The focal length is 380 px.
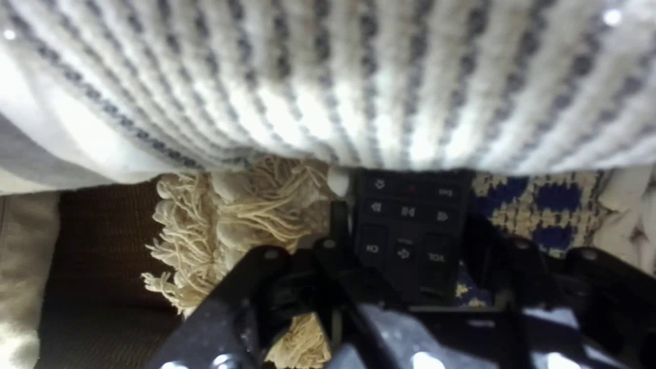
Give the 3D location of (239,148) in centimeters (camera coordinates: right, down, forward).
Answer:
(-2.5, -1.0, 10.4)

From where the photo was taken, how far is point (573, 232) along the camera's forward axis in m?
0.18

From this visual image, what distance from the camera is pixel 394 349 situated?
73mm

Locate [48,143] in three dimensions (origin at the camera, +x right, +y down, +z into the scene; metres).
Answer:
(-0.071, -0.011, 0.095)

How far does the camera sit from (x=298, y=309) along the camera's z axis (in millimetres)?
119

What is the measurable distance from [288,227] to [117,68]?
112 mm

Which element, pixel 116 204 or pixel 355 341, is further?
pixel 116 204

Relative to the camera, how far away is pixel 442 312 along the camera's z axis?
96 millimetres

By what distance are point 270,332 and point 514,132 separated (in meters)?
0.09

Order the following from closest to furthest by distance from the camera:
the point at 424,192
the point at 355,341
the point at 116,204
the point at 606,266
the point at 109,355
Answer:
the point at 355,341, the point at 606,266, the point at 424,192, the point at 109,355, the point at 116,204

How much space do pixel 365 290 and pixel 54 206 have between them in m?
0.23

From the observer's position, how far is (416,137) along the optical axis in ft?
0.23

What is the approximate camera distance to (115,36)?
0.07 meters

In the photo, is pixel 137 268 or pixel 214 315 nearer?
pixel 214 315

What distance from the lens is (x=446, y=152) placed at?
7.5 cm

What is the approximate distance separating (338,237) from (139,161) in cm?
6.7

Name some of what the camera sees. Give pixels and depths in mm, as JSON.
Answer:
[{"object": "striped pillow", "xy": [328, 87], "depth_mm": 64}, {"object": "black remote controller", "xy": [406, 227], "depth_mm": 162}, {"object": "fringed blue-and-white pillow", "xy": [546, 207], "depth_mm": 175}]

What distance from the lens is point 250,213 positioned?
173 mm
